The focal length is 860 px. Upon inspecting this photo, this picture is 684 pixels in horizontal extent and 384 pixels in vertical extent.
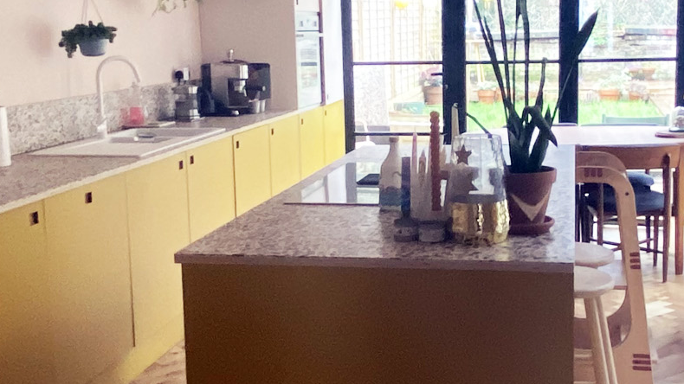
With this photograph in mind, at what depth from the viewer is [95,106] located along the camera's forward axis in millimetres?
4432

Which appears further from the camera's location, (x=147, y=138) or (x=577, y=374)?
(x=147, y=138)

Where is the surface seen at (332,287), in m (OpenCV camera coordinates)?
(-0.02, 0.21, 1.96)

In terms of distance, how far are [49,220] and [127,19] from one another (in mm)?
1999

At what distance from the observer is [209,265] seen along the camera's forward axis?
2006 mm

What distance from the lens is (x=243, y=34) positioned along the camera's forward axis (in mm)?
5511

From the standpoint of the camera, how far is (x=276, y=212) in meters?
2.47

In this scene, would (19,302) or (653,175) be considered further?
(653,175)

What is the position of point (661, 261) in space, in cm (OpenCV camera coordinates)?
(190, 41, 503)

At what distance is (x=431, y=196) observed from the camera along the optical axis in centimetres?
207

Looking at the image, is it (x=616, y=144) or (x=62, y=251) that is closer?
(x=62, y=251)

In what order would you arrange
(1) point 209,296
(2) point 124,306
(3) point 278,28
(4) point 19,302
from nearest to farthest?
(1) point 209,296 → (4) point 19,302 → (2) point 124,306 → (3) point 278,28

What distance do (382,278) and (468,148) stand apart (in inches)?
34.8

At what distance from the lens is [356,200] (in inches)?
101

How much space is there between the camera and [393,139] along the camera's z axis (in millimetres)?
2452

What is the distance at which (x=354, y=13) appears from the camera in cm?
644

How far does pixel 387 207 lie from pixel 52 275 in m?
1.29

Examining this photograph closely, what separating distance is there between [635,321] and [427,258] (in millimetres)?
1468

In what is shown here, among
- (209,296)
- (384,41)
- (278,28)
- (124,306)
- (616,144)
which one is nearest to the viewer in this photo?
(209,296)

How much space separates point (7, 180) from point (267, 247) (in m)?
1.51

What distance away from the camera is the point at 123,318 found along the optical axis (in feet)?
11.6

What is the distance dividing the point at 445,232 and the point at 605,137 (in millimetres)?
2882

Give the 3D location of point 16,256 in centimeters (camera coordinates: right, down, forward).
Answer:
(-102, 20, 281)
